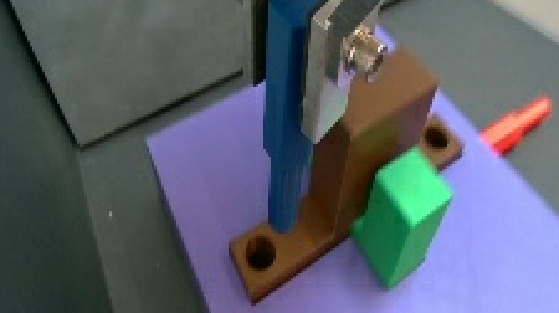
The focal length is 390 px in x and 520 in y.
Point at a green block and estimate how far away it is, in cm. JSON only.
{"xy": [408, 199], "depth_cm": 20.5}
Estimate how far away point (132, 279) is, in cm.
30.0
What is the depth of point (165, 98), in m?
0.385
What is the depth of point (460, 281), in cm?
24.1
